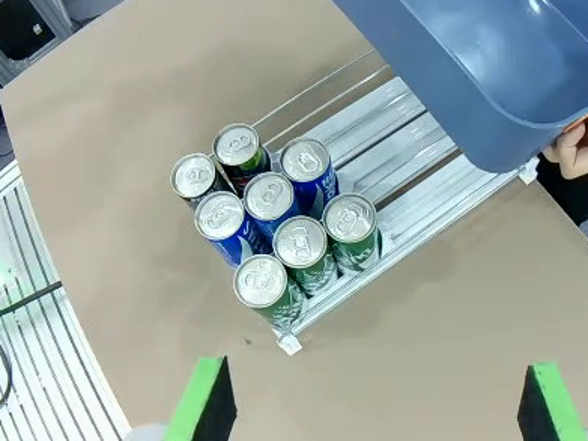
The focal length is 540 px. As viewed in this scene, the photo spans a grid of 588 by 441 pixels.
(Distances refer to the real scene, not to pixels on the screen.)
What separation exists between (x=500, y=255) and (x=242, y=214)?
0.310 metres

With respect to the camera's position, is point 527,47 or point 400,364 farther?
point 400,364

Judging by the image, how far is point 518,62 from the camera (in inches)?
17.44

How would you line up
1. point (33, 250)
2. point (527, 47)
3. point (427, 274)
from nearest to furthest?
point (527, 47) < point (427, 274) < point (33, 250)

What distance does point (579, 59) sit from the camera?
43.5 cm

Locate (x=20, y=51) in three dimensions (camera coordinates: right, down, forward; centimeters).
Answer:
(-105.6, -62.8, 181.7)

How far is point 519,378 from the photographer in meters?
0.560

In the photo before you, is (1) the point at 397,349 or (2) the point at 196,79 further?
(2) the point at 196,79

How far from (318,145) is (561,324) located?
0.350 meters

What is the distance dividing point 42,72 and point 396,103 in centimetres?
60.7

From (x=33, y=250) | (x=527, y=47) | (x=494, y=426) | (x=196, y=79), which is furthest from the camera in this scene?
(x=33, y=250)

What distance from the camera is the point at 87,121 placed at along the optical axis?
798 mm

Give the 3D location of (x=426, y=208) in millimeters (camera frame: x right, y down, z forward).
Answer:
(160, -15, 645)

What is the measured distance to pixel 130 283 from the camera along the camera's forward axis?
2.260ft

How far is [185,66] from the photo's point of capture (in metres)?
0.798

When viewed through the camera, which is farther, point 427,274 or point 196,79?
point 196,79

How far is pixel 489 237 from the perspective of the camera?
0.624 metres

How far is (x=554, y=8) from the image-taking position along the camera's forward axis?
45.4 centimetres

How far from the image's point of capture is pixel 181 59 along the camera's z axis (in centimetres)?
80.5

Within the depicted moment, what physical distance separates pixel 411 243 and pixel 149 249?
0.338 metres

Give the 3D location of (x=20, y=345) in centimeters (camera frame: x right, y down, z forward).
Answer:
(-47.4, 20.9, 83.2)

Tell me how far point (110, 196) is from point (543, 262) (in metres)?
0.584

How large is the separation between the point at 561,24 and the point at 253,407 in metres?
0.529
